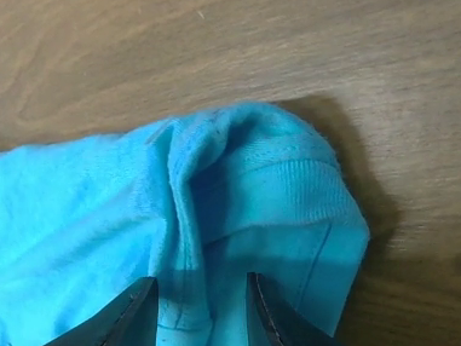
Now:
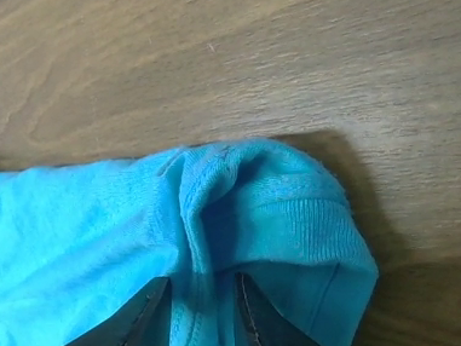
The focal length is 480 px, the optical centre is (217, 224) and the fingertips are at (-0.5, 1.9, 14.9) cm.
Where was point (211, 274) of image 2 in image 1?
[202, 243]
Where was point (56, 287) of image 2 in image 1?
[46, 266]
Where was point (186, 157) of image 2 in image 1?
[176, 125]
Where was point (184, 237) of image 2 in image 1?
[173, 206]
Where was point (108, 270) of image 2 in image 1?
[98, 246]
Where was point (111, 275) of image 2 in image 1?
[102, 251]
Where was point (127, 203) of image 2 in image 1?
[117, 176]
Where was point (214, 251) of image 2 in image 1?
[203, 220]
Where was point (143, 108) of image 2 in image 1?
[132, 80]
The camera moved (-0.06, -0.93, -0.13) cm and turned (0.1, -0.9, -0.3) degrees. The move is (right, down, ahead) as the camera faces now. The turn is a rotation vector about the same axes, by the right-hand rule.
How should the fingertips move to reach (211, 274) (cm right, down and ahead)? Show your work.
Same point in image 1: (202, 243)
Lens distortion: small
With the camera's turn undone = (202, 243) rotated by (-0.1, 0.9, 0.3) degrees = (209, 244)
Parallax in y = 244 − 274 = -30 px
Pixels from centre = 244 − 224 = 20 px
Depth = (focal length × move down − pixels from centre × move ahead) / parallax = (480 × (-0.93) − 20 × (-0.13)) / (-30) = (-446.4 − (-2.6)) / (-30) = -443.8 / (-30) = 14.8 cm
Right of the camera = (x − centre x) × depth / focal length = (211 − 217) × 14.8 / 480 = -0.2 cm
Down from the camera = (y − centre y) × depth / focal length = (274 − 224) × 14.8 / 480 = 1.5 cm
Offset = (right, down, depth) − fingertips = (-0.2, 1.5, 14.8) − (-0.5, 1.9, 14.9) = (0.3, -0.4, -0.1) cm
Would the fingertips close on that exact spot? yes
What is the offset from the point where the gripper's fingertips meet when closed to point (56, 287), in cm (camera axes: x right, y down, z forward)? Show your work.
Same point in image 1: (46, 266)
Lens distortion: small
With the camera's turn undone = (46, 266) rotated by (-0.1, 0.9, 0.3) degrees = (54, 266)
Parallax in y = 266 − 287 = -21 px
Pixels from centre = 266 − 224 = 42 px
Depth = (focal length × move down − pixels from centre × move ahead) / parallax = (480 × (-0.93) − 42 × (-0.13)) / (-21) = (-446.4 − (-5.46)) / (-21) = -440.94 / (-21) = 21.0 cm
Right of the camera = (x − centre x) × depth / focal length = (56 − 217) × 21.0 / 480 = -7.0 cm
Down from the camera = (y − centre y) × depth / focal length = (287 − 224) × 21.0 / 480 = 2.8 cm
Offset = (right, down, depth) − fingertips = (-7.0, 2.8, 21.0) − (-0.5, 1.9, 14.9) = (-6.5, 0.9, 6.1) cm
Would the fingertips close on that exact spot? no
